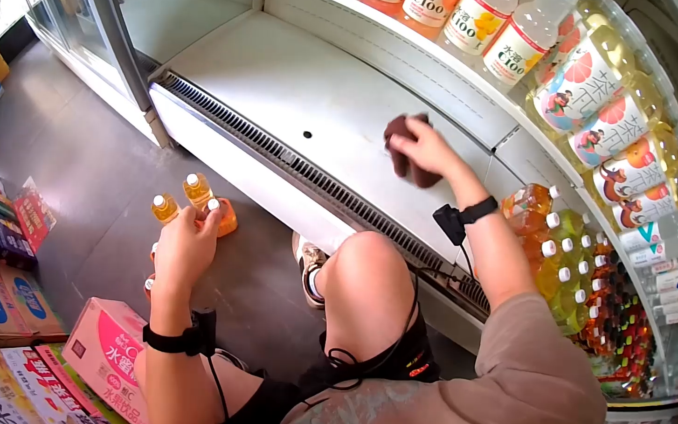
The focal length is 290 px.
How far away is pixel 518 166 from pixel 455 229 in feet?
1.818

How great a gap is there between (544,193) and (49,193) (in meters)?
1.802

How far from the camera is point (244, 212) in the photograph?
940 millimetres

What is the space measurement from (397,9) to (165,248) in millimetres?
445

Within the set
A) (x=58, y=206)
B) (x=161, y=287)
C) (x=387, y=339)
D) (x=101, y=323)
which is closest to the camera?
(x=161, y=287)

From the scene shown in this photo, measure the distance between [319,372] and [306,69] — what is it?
77.1 cm

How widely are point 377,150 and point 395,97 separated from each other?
0.223 meters

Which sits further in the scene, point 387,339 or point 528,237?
point 528,237

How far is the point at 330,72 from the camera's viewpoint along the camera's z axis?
2.513ft

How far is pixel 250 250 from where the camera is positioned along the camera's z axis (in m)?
0.897

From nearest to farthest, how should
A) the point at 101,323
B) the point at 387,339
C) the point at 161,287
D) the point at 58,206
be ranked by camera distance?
1. the point at 161,287
2. the point at 387,339
3. the point at 101,323
4. the point at 58,206

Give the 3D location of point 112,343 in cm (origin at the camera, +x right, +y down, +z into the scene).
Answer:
(-57.8, 35.5, 51.6)

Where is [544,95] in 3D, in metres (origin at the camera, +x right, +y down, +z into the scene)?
(0.287, -0.155, 0.294)

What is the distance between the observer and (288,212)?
2.831ft

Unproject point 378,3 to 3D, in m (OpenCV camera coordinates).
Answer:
(0.065, -0.293, 0.326)

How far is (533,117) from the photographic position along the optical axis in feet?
1.132

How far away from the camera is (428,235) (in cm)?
65.7

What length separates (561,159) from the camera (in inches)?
13.24

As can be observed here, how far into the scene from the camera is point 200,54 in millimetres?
676

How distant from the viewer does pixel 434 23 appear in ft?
1.023

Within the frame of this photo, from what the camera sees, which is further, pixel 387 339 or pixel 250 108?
pixel 250 108

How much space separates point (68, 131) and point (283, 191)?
1120 millimetres

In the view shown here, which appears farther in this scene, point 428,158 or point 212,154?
point 212,154
